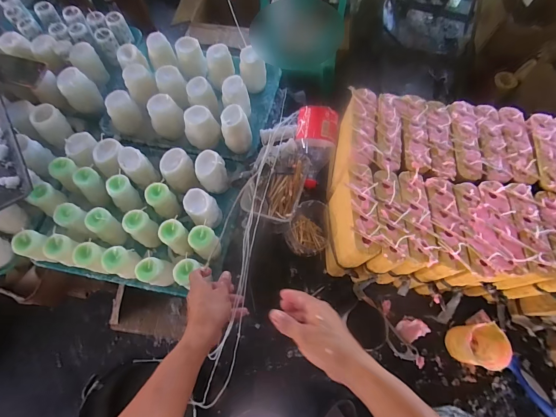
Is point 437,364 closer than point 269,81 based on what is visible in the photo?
Yes

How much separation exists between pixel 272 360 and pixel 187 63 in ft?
2.498

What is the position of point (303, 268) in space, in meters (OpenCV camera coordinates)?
(0.056, 0.131, 0.686)

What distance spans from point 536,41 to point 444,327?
4.840 feet

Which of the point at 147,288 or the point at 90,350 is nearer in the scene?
the point at 147,288

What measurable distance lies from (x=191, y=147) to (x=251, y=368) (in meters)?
0.549

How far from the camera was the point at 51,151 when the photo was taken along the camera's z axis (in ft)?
2.577

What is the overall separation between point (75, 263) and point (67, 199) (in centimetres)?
22.2

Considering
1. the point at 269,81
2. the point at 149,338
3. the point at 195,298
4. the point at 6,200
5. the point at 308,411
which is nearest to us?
the point at 195,298

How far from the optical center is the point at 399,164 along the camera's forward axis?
0.555 m

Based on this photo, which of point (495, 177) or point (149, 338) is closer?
point (495, 177)

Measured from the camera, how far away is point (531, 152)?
0.566 meters

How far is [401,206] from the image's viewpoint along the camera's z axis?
52.8cm

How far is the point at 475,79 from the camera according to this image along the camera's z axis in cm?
156.2

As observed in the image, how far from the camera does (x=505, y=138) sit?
0.578 meters

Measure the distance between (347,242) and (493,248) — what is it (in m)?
0.226

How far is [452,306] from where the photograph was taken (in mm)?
574

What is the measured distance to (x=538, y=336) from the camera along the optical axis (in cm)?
65.7

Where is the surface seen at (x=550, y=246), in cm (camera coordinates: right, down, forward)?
(43.3, 6.0, 50.0)

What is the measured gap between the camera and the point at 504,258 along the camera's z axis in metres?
0.495

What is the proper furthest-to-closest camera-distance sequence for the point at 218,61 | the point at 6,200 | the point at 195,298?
the point at 218,61 → the point at 6,200 → the point at 195,298

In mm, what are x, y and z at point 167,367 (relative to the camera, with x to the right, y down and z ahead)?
(-151, 218, 430)

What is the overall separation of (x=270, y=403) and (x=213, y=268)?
11.54 inches
